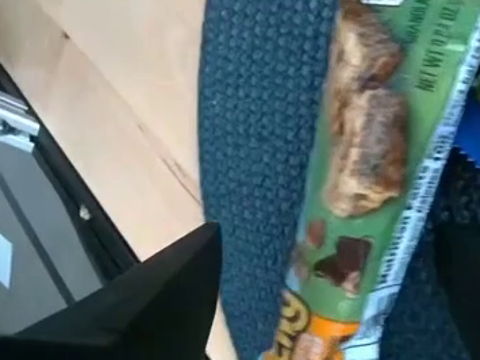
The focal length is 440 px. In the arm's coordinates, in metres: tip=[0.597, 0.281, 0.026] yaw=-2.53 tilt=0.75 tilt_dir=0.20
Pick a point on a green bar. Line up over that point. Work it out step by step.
Green bar: at (384, 150)
Spot straight below the gripper: (333, 236)
Offset right in the image ≈ 0.016 m
Offset up in the image ≈ 0.022 m
Image right, in the arm's axes = (cos(yaw), sin(yaw)) = (cos(-2.53), sin(-2.53)) = (-0.819, -0.574)
Image up, in the arm's axes = (-sin(yaw), cos(yaw)) = (0.574, -0.819)
Move = offset right × image right + offset up × image up = 0.016 × (-0.819, -0.574) + 0.022 × (0.574, -0.819) = (0.000, -0.027) m
New position = tip + move = (0.597, 0.281) + (0.000, -0.027) = (0.597, 0.254) m
Distance to move = √(0.000² + (-0.027)²) = 0.027 m
Lined up to begin with (within 0.02 m)? 0.027 ≥ 0.02, so no
